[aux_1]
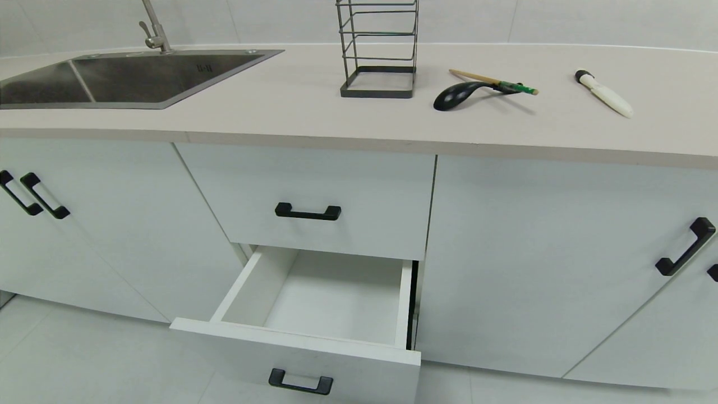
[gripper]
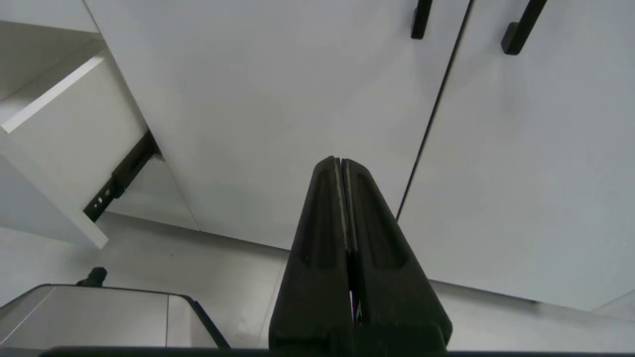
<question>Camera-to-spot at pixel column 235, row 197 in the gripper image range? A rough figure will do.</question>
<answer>583 millimetres.</answer>
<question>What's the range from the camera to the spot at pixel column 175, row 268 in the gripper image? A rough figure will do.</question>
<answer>740 millimetres.</answer>
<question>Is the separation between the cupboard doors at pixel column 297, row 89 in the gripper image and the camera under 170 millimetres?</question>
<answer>No.</answer>
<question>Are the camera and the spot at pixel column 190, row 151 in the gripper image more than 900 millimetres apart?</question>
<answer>No.</answer>
